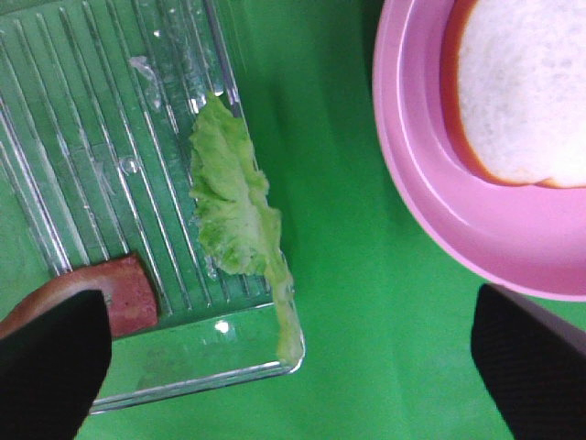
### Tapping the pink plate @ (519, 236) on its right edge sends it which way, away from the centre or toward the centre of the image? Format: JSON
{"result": "toward the centre"}

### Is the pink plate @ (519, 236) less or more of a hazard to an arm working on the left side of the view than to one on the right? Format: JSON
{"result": "less"}

